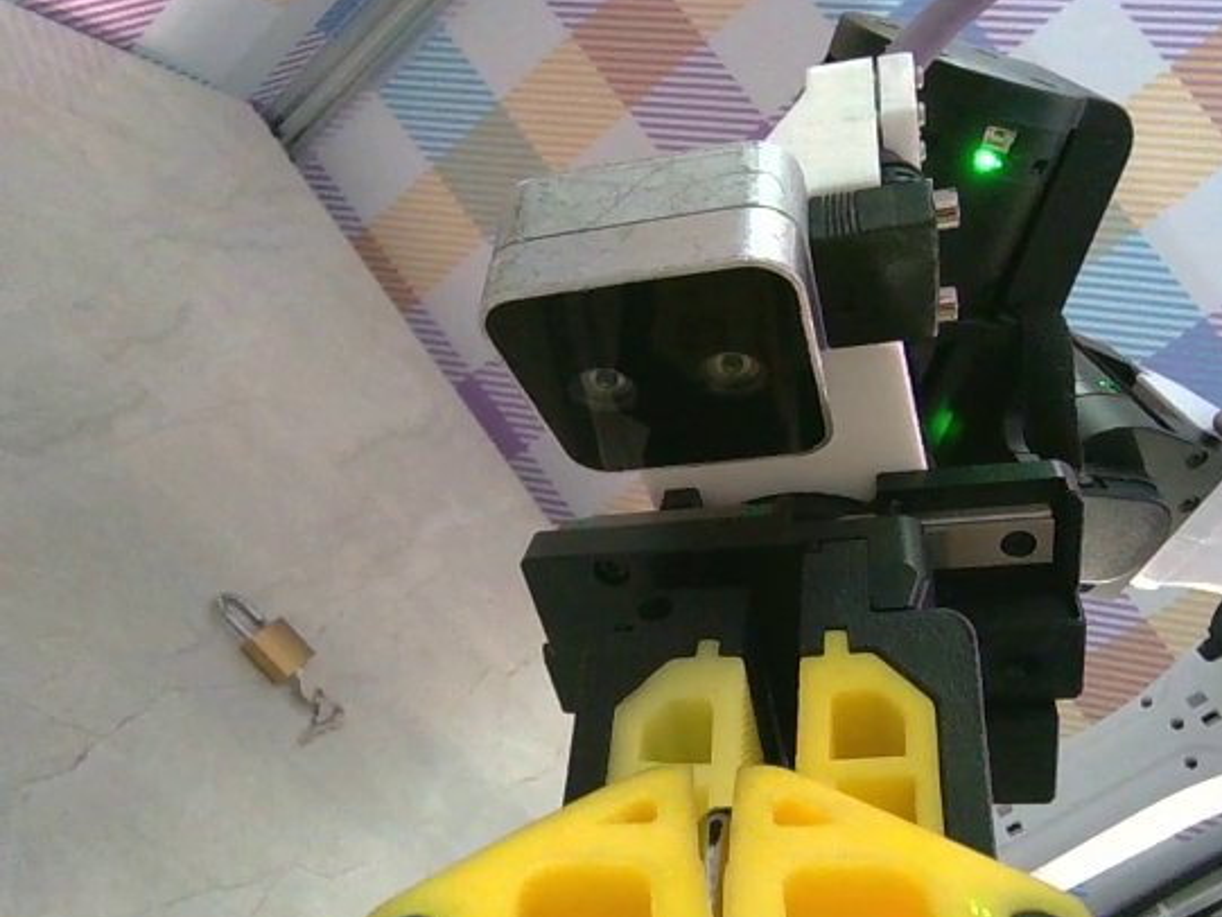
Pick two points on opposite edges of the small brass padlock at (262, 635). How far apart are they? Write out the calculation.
True span ≈ 5.1 cm
Edges: (222, 595), (299, 671)
Span in the image = √((299 - 222)² + (671 - 595)²) = 108 px
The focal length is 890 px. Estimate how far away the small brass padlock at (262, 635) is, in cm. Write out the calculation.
Distance = focal length × true span / span in the image = 890 × 5.1 / 108 = 42.0 cm
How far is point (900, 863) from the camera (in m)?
0.070
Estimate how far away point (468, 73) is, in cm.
81.1
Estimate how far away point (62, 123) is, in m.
0.525
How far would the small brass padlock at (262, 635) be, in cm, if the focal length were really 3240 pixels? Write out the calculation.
Distance = focal length × true span / span in the image = 3240 × 5.1 / 108 = 153.0 cm
